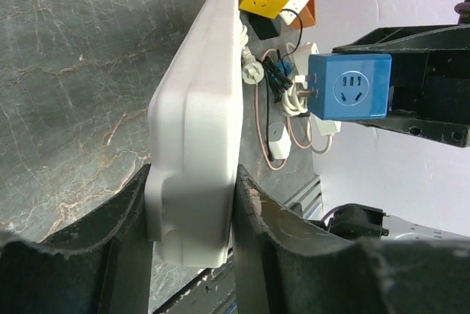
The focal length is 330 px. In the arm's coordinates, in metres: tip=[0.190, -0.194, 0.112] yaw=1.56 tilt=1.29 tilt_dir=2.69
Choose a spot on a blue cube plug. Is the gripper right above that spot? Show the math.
Blue cube plug: pixel (351, 85)
Where the gripper would land: (51, 178)
Offset right in the image ≈ 0.190 m
Offset up in the image ≈ 0.083 m
Image right, in the arm's axes = (cos(yaw), sin(yaw)) = (cos(1.56), sin(1.56)) = (0.011, 1.000)
Image up, in the arm's axes = (-sin(yaw), cos(yaw)) = (-1.000, 0.011)
Move = offset right * image right + offset up * image up = 0.190 * (0.011, 1.000) + 0.083 * (-1.000, 0.011) = (-0.081, 0.191) m
Goal = tip + move = (0.190, -0.194) + (-0.081, 0.191) = (0.109, -0.003) m
Distance to move = sqrt((-0.081)^2 + 0.191^2) = 0.207 m
Lined up (within 0.02 m)? 0.207 >= 0.02, so no
